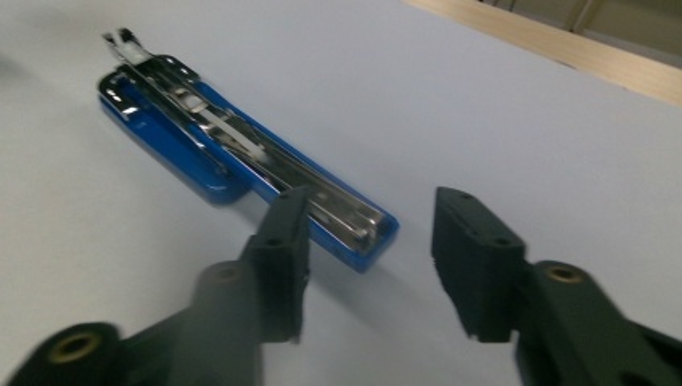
Q1. Which is further off, the stapler at (243, 161) or the spot at (644, 28)?
A1. the spot at (644, 28)

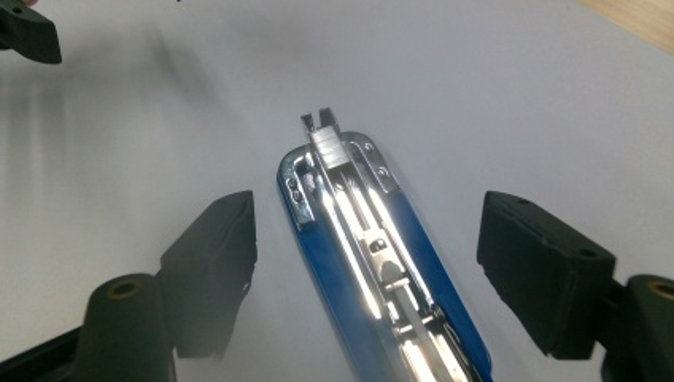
Q2. Which is further off, the shiny metal track at (358, 231) or the spot at (56, 196)?
A2. the spot at (56, 196)

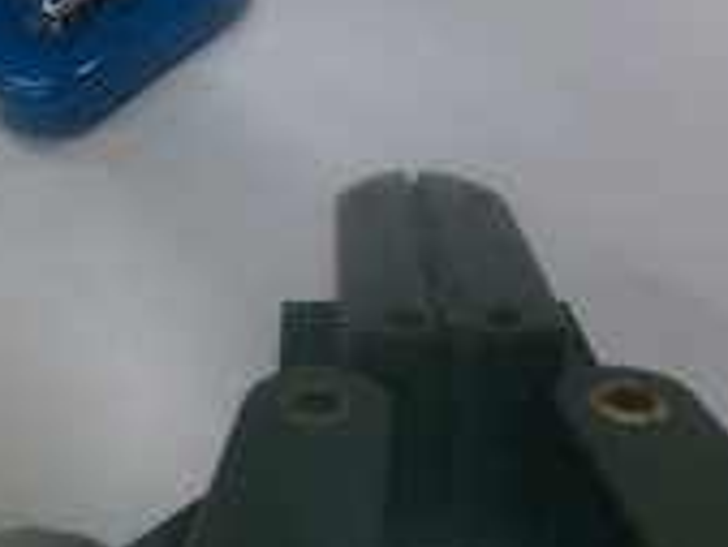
Q3. Which is further off, the stapler at (40, 45) or the spot at (497, 282)?
A3. the stapler at (40, 45)

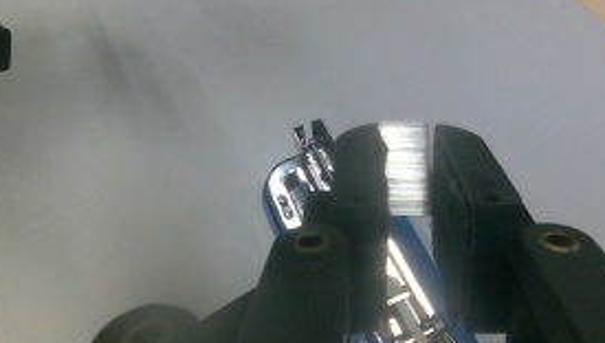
Q4. Which is further off, the small shiny silver strip at (403, 157) or the spot at (82, 289)?
A4. the spot at (82, 289)

